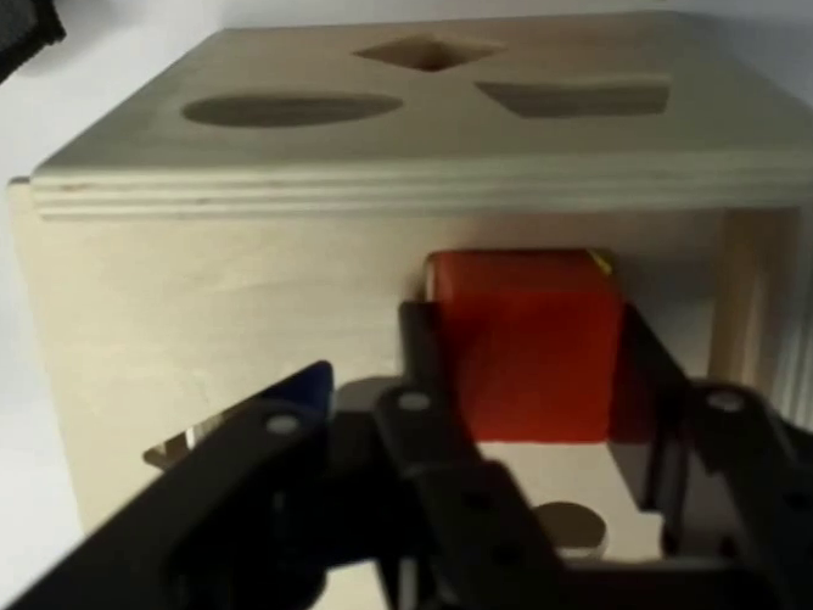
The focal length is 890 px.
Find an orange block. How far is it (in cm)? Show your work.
Pixel: (530, 361)
Endpoints: (528, 251), (528, 442)
Size in the image = 442 − 251 = 191 px
Real size ≈ 3.5 cm
Distance from the camera = focal length × real size ÷ size in the image = 890 × 3.5 ÷ 191 = 16.3 cm
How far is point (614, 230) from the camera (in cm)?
17.3
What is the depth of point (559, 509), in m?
0.204
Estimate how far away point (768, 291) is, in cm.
16.2
